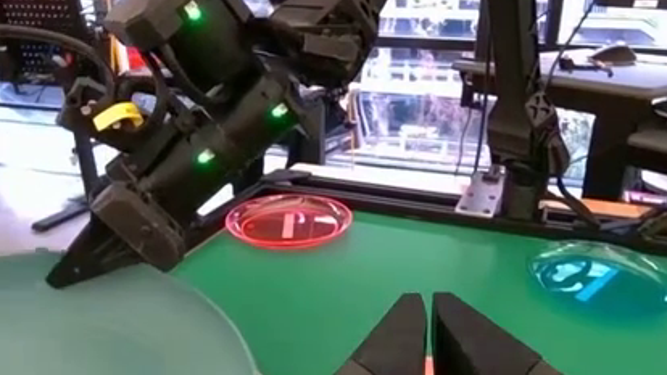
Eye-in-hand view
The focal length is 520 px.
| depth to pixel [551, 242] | 64.1 cm. |
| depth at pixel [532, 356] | 7.1 cm. |
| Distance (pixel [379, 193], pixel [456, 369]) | 71.7 cm. |
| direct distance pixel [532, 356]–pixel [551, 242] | 62.4 cm. |
